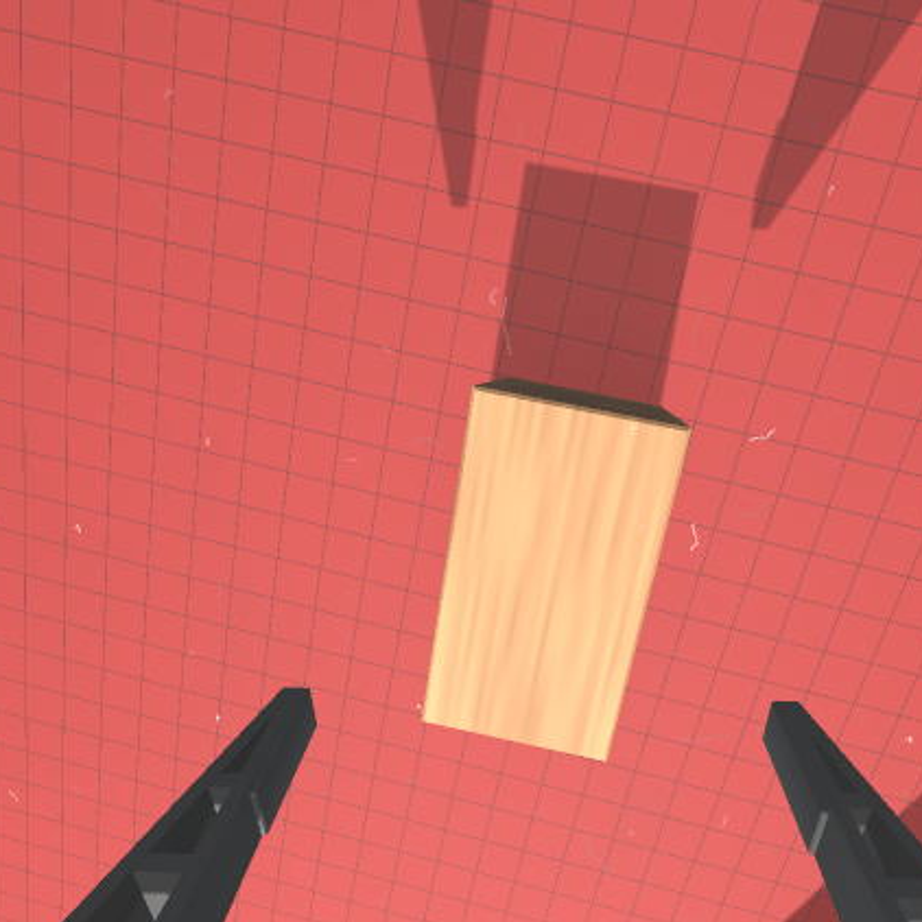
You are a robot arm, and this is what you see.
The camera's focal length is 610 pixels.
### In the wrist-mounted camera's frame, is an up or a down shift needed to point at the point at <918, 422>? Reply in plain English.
It's up.

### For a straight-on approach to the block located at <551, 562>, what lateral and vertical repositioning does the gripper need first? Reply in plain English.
About 0.002 m right and 0.003 m up.

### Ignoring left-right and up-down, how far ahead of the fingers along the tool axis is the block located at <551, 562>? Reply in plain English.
That'd be 0.050 m.

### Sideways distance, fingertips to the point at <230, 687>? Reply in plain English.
Approximately 0.132 m left.

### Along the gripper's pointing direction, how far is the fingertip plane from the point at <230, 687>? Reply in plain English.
Estimated 0.110 m.

